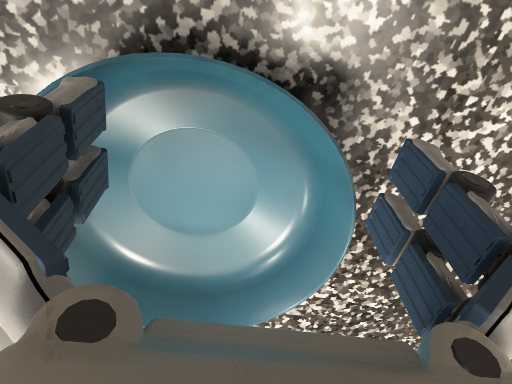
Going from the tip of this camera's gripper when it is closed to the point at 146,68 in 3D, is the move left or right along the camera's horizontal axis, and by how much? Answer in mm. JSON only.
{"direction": "left", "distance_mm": 46}

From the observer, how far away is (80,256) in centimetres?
21.5

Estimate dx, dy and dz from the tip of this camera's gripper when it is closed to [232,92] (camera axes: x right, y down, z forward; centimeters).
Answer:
(-1.0, -3.7, 2.5)

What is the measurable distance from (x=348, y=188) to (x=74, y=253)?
0.550ft

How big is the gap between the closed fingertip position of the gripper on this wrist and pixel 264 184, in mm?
68

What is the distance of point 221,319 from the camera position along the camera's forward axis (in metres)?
0.234

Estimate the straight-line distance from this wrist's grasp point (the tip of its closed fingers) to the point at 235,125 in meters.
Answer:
0.050

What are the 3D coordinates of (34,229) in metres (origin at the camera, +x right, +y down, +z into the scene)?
(-0.040, 0.007, 0.062)

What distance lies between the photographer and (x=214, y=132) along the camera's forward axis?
197 mm

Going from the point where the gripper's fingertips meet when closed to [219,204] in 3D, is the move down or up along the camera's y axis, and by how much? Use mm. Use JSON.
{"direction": "down", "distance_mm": 21}

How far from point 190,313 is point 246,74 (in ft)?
0.557

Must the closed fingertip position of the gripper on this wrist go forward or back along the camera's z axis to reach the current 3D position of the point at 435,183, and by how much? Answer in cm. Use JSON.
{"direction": "back", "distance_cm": 2.5}

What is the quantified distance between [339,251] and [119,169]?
0.138 metres

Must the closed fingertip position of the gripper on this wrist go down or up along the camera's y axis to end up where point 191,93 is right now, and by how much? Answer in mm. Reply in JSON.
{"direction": "up", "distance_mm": 38}

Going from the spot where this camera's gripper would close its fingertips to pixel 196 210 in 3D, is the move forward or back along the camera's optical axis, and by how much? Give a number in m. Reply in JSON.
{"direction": "forward", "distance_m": 0.079}

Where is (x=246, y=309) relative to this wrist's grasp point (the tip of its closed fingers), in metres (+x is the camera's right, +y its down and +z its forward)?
(-0.005, 0.092, 0.085)

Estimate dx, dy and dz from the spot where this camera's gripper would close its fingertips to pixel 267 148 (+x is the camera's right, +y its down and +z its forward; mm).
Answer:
(8, -12, 50)

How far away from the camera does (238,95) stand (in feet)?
0.573

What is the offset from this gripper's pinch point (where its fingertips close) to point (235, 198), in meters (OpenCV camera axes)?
(-0.012, 0.017, 0.075)

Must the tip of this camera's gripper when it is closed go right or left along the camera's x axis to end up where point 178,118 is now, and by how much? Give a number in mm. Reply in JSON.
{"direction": "left", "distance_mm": 41}
